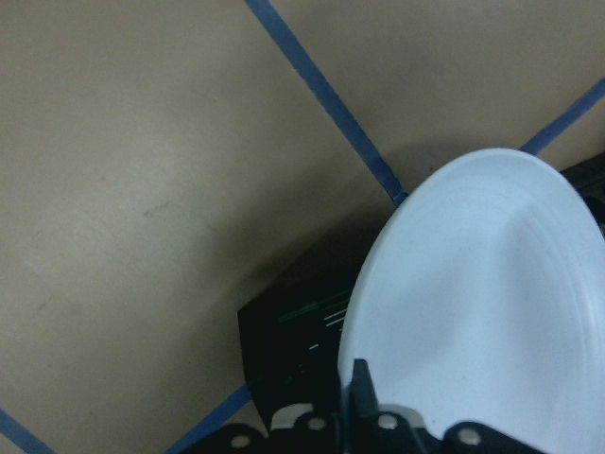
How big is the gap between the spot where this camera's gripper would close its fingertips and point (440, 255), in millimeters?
70

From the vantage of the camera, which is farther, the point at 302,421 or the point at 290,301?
the point at 290,301

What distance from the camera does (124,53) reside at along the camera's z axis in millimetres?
205

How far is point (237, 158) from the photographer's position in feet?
0.734

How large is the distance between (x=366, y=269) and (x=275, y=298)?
3.82 inches

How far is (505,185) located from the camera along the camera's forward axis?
0.191 meters

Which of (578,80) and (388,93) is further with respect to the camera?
(578,80)

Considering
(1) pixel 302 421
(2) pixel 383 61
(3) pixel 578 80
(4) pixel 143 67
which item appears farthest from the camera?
(3) pixel 578 80

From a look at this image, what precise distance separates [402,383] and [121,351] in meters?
0.144

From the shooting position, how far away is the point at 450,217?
7.31 inches

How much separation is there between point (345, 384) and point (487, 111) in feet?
0.591

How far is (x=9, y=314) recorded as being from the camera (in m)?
0.215

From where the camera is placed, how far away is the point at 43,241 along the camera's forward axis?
21.2 cm

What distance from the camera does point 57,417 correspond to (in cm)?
22.8

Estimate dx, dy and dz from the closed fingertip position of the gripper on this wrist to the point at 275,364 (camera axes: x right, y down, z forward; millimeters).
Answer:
(-28, 12, 65)

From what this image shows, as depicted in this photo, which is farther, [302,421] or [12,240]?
[12,240]

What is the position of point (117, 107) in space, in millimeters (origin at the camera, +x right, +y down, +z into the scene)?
(-89, -58, 209)

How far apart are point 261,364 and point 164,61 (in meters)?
0.158

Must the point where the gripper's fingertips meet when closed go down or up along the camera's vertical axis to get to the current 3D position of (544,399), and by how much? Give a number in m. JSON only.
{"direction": "down", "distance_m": 0.027}

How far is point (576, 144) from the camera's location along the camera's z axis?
26.1 cm

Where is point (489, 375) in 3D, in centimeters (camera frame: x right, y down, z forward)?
(8.6, 6.8, 20.5)

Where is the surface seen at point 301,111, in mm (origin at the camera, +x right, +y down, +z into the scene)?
(-2, -61, 226)

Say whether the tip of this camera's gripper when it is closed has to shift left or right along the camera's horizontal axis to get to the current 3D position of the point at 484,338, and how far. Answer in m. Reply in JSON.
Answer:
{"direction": "right", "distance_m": 0.071}

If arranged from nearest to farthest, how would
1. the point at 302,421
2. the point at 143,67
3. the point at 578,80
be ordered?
the point at 302,421 → the point at 143,67 → the point at 578,80

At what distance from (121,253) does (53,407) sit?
90mm

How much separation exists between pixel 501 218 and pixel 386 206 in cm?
6.4

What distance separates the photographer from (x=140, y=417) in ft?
0.778
